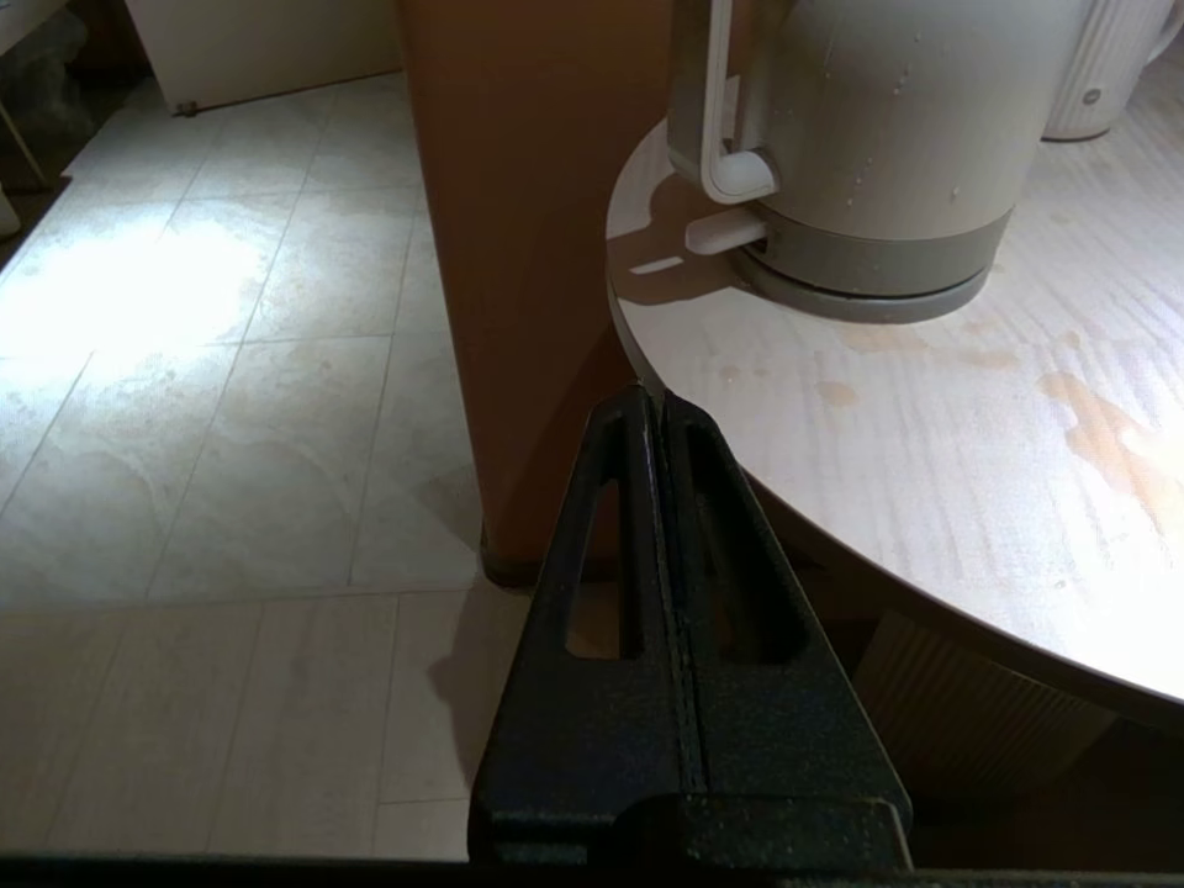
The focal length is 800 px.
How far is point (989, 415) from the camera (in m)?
0.361
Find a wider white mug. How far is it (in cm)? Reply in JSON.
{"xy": [1100, 90], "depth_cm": 50.4}
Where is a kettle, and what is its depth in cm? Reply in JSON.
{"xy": [898, 90], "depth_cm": 32.6}
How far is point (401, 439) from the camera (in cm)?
137.4
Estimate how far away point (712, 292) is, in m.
0.429
